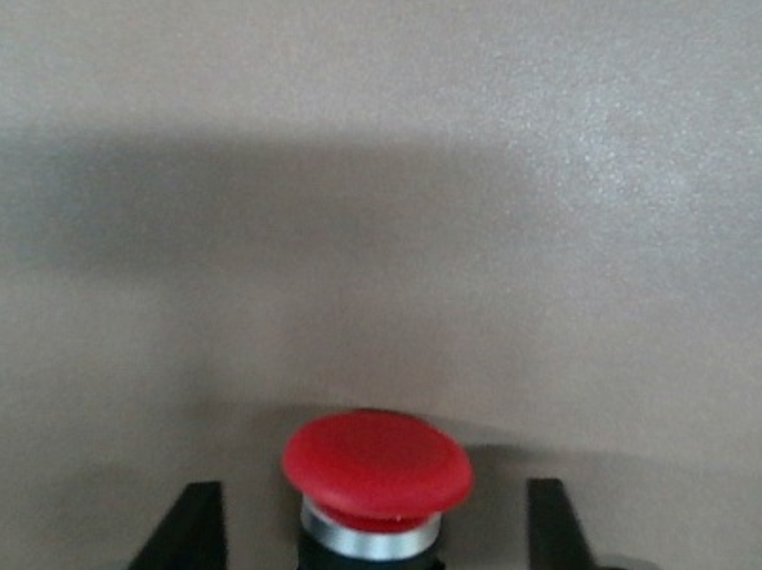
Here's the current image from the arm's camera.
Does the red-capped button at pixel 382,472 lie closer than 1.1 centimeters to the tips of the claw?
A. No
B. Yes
A.
